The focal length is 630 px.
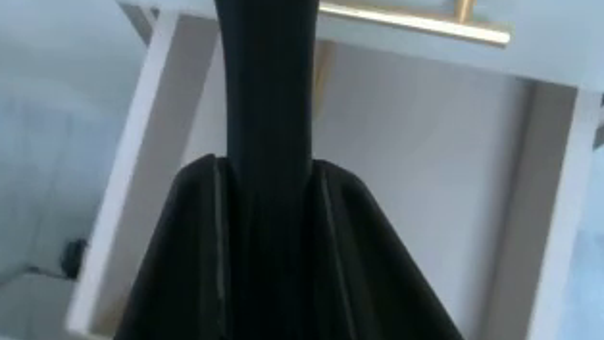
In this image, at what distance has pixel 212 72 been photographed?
61.8cm

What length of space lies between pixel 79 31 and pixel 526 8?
14.98 inches

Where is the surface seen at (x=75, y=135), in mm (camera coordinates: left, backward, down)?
(379, -1021, -59)

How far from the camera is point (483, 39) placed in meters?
0.359

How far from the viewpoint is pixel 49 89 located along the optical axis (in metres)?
0.822

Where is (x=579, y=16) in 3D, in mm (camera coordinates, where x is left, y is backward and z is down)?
(-148, -363, -83)

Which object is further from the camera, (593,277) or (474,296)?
(593,277)

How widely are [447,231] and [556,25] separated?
0.854 feet

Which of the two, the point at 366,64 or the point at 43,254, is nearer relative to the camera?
the point at 366,64

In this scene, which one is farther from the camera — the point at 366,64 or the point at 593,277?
the point at 593,277

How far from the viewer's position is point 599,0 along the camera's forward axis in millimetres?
345

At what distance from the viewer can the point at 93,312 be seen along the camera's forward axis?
0.460 metres

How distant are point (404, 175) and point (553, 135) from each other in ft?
0.447

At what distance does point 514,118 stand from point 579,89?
12.7 centimetres

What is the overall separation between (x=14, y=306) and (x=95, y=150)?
1.172 feet

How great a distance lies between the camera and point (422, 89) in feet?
2.057

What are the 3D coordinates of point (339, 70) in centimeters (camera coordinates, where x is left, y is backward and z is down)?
(-3.5, -63.4, -9.8)

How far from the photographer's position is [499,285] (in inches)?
22.15

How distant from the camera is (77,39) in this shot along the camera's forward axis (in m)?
0.581

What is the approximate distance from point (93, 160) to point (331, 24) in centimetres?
69.4

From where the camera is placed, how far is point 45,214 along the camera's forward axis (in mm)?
1005
